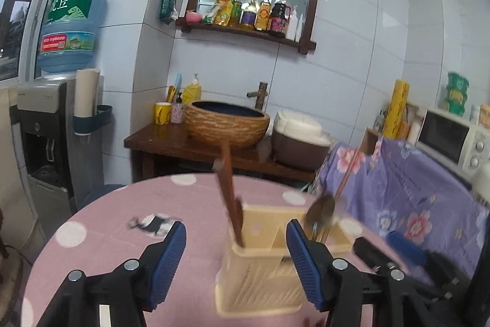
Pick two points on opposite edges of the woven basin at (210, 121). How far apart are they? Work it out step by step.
True size ≈ 34.4 cm
Edges: (184, 118), (266, 130)
Size in pixels = √((266 − 184)² + (130 − 118)²) = 83 px
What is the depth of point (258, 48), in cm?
100.0
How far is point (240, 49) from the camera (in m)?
1.00
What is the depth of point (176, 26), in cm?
93.5
